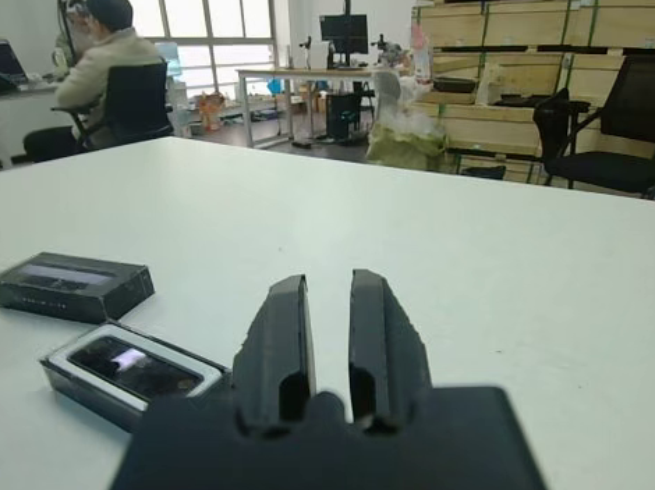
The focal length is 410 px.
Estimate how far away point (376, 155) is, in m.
2.445
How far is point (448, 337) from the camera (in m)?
0.292
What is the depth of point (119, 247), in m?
0.444
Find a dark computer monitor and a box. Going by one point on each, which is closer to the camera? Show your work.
Dark computer monitor: at (344, 29), depth: about 344.0 cm
Box: at (50, 284), depth: about 32.0 cm
Comparison: 32.0 < 344.0
Answer: box
